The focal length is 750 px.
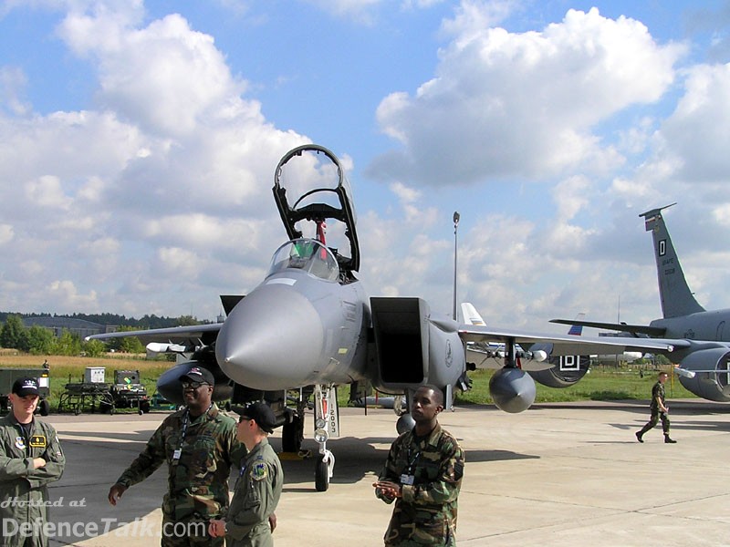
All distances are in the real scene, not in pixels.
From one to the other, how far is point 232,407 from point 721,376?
17.2m

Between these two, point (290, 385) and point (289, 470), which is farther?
point (289, 470)

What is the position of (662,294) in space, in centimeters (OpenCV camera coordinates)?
(1130, 82, 2862)

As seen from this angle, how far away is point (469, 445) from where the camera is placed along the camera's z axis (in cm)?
1393

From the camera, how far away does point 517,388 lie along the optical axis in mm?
11180

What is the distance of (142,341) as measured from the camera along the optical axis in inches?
561

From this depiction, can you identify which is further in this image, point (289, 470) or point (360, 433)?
point (360, 433)

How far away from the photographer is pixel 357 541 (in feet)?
19.3

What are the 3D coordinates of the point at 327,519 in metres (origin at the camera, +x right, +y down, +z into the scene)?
(-0.34, 2.22, 6.79)

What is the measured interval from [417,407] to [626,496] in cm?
541

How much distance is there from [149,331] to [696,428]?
12.6 meters

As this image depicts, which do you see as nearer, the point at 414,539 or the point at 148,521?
the point at 414,539

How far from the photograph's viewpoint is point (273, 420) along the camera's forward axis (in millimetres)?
3674

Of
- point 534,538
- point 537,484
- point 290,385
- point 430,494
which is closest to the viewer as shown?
point 430,494

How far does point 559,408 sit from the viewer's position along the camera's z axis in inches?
971

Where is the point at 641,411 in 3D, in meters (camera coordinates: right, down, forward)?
(8.61, 4.30, 23.41)

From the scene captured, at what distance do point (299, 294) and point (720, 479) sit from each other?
6177 mm

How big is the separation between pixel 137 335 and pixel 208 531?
9.58 meters

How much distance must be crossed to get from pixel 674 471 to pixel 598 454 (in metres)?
2.10

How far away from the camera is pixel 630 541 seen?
596cm

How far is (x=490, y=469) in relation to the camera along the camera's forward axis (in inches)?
416

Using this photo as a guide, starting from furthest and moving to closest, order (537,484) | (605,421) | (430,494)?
(605,421) > (537,484) > (430,494)

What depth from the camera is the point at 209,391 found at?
4.20 meters
